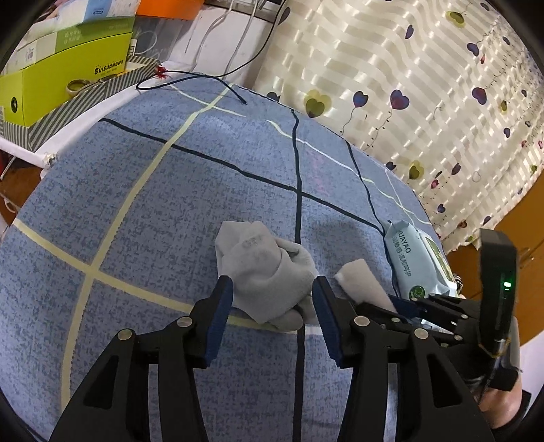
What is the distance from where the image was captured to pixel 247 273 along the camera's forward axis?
12.5 centimetres

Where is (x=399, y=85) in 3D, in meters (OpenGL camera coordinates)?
(0.380, 0.419, -0.420)

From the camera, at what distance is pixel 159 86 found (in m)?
0.260

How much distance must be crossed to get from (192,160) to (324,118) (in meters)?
0.410

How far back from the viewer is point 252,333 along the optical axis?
0.447ft

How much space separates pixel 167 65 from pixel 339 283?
0.616m

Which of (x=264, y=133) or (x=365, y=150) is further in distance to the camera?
(x=365, y=150)

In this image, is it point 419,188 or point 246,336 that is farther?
point 419,188

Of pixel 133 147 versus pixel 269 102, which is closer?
pixel 133 147

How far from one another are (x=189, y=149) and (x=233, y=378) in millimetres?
223

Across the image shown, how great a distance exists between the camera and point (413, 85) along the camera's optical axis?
1.301 ft

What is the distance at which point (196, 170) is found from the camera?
7.77 inches

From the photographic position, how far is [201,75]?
354mm

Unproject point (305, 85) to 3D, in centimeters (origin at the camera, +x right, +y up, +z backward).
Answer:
(8.8, 35.4, -42.8)

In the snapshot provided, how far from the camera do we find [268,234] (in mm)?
136

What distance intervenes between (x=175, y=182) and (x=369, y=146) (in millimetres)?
650

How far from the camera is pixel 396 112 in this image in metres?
0.493
